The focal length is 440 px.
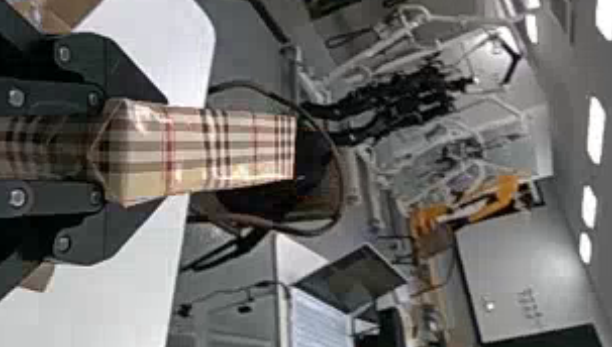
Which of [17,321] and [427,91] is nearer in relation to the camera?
[17,321]

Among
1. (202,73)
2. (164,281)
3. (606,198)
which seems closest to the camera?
(164,281)

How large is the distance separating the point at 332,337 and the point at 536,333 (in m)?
8.183

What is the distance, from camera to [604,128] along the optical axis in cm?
470.5

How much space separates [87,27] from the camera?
0.627 metres

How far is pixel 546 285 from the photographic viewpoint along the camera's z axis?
8.039m

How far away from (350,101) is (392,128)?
426mm

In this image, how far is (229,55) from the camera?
9.666 ft

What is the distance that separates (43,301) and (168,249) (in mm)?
190

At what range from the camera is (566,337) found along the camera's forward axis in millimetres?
7664

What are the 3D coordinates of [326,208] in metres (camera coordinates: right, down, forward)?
(0.079, 0.130, 1.652)

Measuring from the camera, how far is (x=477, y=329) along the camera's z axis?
8.300m

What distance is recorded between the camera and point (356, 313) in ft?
4.700

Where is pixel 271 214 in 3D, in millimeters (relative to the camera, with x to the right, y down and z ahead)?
(-111, 136, 1501)

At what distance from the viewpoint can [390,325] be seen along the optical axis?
1452 mm

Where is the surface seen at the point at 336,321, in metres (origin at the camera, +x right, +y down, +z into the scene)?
(0.094, 0.442, 1.337)

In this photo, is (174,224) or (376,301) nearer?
(174,224)

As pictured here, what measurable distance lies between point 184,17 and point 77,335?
0.596 meters

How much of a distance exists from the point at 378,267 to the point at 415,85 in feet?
7.033

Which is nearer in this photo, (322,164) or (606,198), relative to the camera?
(322,164)

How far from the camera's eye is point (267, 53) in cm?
353.0

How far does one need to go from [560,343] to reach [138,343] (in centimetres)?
904.3

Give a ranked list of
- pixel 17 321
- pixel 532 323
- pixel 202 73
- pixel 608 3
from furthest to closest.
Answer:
1. pixel 532 323
2. pixel 608 3
3. pixel 202 73
4. pixel 17 321
